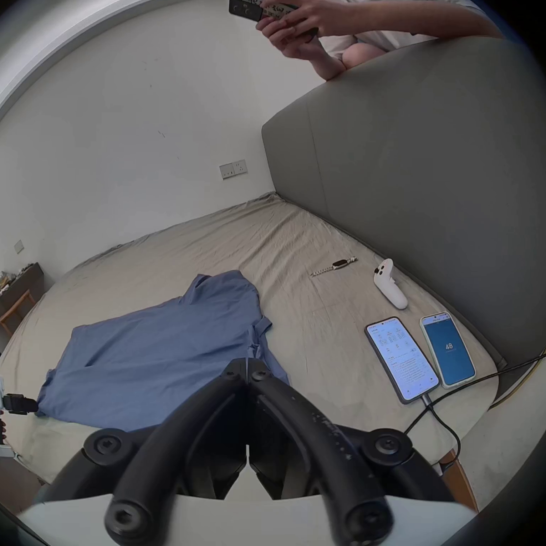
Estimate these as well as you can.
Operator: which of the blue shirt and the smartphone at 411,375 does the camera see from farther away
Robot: That would be the blue shirt.
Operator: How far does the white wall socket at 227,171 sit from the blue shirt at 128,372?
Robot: Best guess: 128.2 centimeters.
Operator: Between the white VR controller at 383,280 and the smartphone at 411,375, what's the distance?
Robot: Straight line: 22.4 centimeters.
